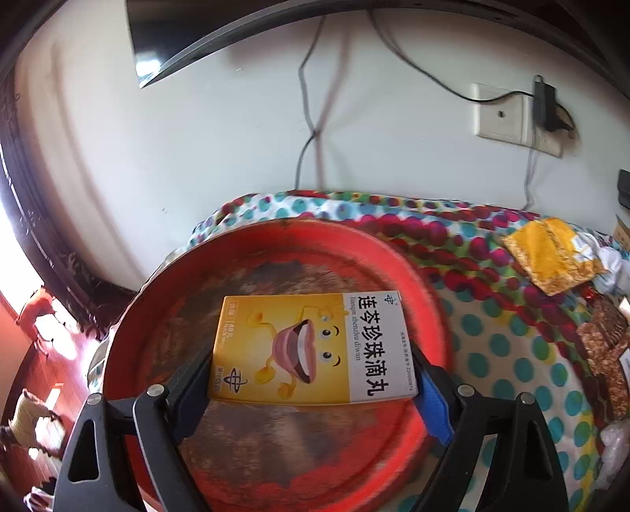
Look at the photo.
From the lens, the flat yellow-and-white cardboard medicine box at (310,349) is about 9 centimetres away.
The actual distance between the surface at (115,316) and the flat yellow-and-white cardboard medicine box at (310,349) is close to 160 centimetres.
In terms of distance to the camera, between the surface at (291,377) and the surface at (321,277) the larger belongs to the surface at (321,277).
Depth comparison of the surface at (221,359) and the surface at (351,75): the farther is the surface at (351,75).
